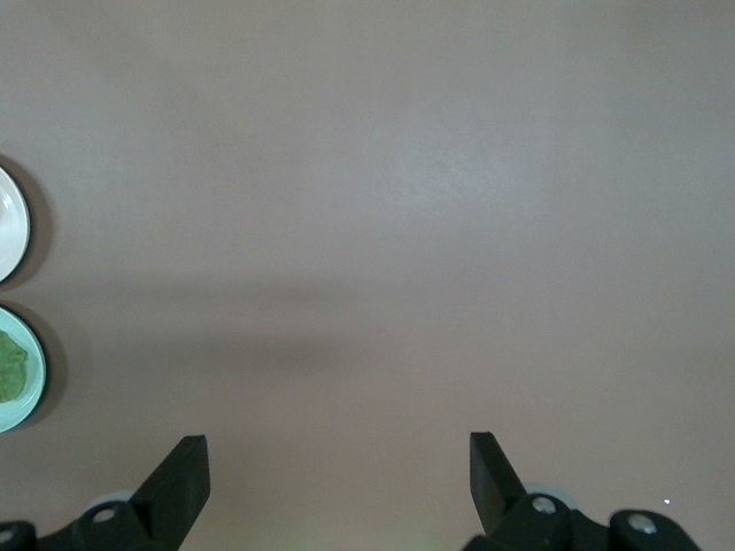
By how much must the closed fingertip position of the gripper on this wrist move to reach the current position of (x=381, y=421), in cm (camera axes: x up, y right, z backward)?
(-15.0, 2.8, -48.0)

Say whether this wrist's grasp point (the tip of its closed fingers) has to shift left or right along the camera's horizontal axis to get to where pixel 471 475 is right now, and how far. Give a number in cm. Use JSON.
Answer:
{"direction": "right", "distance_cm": 4.4}

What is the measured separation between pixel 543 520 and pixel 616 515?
17mm

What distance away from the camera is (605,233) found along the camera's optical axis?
24.02 inches

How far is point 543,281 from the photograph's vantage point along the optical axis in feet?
2.03

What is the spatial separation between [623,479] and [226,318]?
2.058 feet

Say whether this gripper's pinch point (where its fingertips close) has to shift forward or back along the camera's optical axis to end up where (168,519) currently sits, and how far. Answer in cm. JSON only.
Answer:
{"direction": "back", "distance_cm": 4.5}

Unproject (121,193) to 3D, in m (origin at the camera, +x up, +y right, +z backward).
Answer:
(0.115, -0.342, -0.606)

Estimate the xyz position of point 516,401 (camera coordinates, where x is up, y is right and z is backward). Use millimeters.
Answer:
(-179, 211, -640)

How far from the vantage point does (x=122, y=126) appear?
59.5 centimetres

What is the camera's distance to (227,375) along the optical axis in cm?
63.7

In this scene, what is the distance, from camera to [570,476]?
2.144ft

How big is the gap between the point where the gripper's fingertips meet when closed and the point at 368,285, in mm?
459

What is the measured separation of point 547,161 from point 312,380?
445 millimetres

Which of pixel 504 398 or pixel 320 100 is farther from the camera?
pixel 504 398

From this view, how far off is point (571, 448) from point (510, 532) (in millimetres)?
645

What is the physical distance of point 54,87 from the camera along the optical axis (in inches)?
23.20

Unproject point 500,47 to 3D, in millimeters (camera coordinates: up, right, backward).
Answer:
(303, 171, -581)

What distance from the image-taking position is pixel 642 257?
61.4 cm

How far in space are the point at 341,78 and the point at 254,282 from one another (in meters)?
0.30

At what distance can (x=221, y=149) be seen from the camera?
23.58 inches

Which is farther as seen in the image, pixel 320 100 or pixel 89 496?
pixel 89 496

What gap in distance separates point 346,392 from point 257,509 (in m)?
0.23

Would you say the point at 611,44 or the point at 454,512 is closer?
the point at 611,44

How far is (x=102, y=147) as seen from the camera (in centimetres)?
59.9
